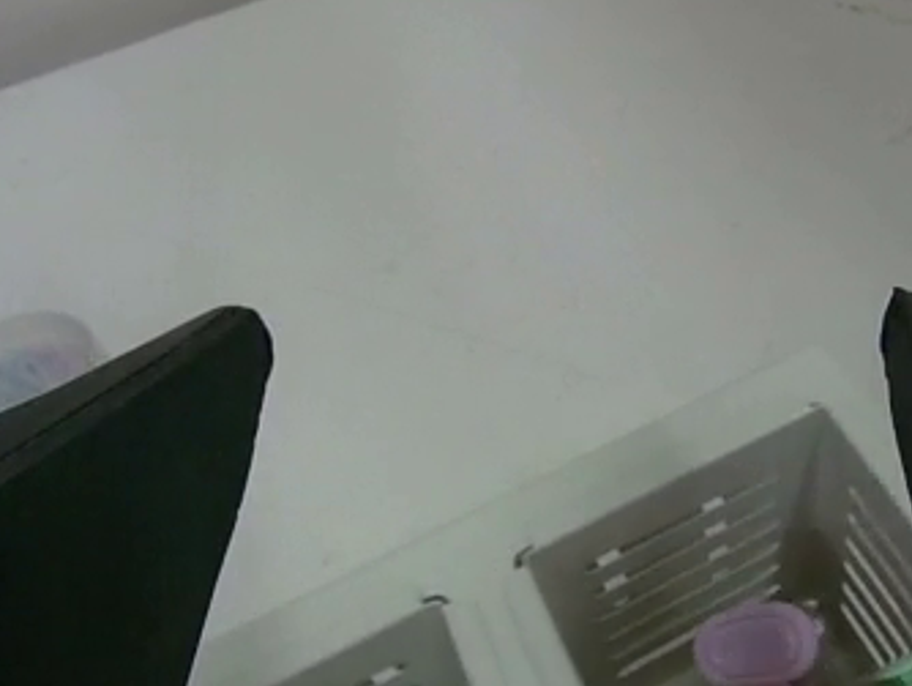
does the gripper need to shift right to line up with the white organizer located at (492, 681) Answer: No.
